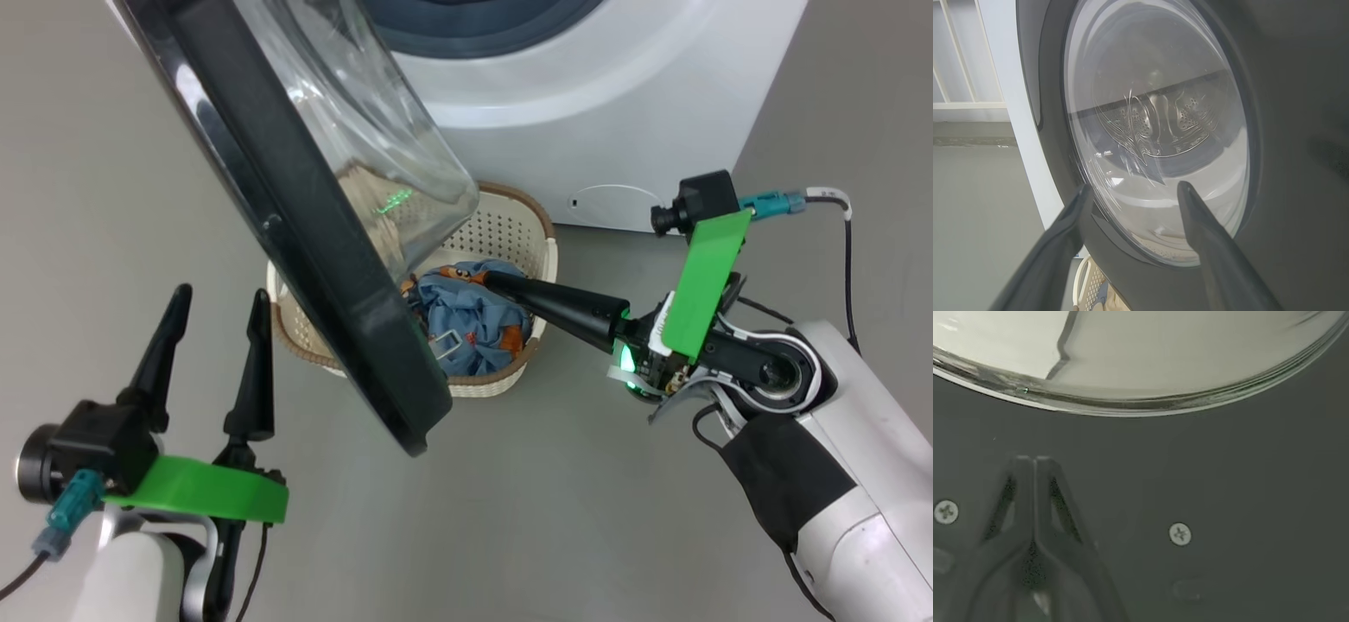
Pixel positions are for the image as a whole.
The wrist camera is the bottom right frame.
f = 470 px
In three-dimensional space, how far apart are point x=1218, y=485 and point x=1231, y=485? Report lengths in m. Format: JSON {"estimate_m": 0.004}
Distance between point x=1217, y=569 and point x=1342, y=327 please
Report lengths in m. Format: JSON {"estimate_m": 0.100}
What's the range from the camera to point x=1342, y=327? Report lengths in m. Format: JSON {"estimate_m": 0.180}
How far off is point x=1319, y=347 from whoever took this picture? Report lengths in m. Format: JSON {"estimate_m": 0.174}
